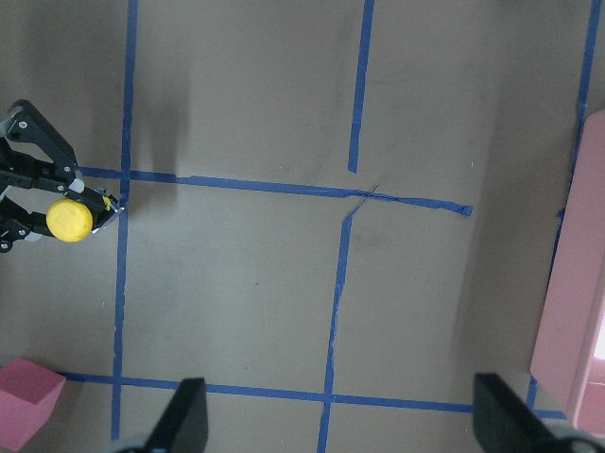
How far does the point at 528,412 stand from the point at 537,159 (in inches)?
16.42

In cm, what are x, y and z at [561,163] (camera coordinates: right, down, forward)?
(27.6, -6.9, 46.9)

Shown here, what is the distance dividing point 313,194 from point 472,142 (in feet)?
0.582

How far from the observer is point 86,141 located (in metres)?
0.465

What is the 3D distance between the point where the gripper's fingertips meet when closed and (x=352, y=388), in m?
0.368

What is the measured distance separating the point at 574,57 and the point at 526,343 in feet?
1.028

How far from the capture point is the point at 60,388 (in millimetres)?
493

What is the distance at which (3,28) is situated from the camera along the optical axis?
44.9 cm

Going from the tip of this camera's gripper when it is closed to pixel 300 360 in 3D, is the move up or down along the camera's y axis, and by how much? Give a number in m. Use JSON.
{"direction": "down", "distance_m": 0.094}

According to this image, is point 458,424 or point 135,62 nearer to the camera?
point 135,62

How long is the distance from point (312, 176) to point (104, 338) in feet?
0.973

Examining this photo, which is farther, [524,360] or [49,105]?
[524,360]

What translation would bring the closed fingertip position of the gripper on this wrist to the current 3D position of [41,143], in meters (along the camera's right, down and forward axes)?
(-0.203, -0.119, 0.157)

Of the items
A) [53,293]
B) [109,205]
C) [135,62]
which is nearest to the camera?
[109,205]

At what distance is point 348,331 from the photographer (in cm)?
49.4

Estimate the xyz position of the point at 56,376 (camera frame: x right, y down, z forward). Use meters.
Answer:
(-0.281, 0.168, 0.496)

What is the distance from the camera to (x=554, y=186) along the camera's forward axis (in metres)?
0.472

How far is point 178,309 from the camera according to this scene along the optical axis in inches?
19.32

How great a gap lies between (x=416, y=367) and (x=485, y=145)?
0.258 metres

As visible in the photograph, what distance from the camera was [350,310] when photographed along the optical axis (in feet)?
1.611

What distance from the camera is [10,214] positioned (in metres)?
0.353

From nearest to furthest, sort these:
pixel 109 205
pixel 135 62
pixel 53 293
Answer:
pixel 109 205 → pixel 135 62 → pixel 53 293

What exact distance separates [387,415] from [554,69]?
42.1cm

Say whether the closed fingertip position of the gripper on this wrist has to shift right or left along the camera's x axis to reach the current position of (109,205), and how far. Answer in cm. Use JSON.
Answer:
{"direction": "left", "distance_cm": 19.0}

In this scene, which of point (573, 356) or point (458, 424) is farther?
point (458, 424)

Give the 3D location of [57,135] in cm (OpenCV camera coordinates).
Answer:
(-18.6, -7.0, 33.1)

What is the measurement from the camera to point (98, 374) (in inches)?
19.73
